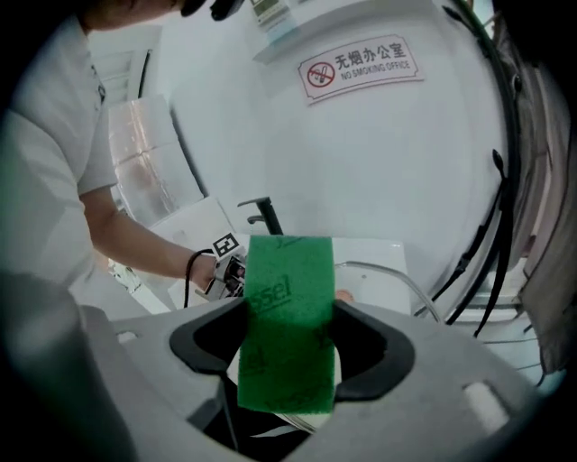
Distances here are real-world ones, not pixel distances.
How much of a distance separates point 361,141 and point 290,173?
214 millimetres

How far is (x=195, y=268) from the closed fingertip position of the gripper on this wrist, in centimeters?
25.6

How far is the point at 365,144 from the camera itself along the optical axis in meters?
0.239

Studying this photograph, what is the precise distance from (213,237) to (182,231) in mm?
156

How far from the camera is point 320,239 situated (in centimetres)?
10.6

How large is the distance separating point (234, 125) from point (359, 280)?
1.953 ft

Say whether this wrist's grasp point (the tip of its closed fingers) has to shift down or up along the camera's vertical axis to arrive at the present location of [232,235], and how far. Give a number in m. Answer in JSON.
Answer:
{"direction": "up", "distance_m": 0.043}

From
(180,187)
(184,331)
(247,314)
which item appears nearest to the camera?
(184,331)

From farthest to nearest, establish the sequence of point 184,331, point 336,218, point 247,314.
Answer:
point 336,218, point 247,314, point 184,331

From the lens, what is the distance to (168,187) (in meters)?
0.541

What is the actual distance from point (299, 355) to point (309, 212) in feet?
1.257

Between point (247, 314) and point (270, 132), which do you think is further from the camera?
point (270, 132)

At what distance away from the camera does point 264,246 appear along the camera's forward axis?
0.346ft

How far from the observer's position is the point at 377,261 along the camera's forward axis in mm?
285

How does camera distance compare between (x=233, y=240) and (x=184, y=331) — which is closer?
(x=184, y=331)

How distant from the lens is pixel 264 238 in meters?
0.107

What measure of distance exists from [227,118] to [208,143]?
6.94 inches

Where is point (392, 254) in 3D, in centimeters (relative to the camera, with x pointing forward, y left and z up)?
(28.0, -25.1, -5.8)

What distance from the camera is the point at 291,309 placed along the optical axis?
0.093m

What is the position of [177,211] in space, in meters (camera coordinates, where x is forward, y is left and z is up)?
(0.545, 0.546, 0.095)

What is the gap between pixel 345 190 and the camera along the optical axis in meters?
0.324

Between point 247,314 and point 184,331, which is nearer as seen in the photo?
point 184,331

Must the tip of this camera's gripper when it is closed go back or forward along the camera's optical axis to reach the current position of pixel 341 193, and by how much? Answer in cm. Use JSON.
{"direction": "forward", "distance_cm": 22.7}

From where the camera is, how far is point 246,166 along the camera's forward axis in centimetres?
45.9

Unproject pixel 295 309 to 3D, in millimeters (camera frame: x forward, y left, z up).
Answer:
(93, -4, -59)

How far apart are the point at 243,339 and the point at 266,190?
0.455 meters

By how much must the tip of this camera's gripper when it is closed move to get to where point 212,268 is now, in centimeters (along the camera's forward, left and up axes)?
(16.1, 16.1, -2.9)
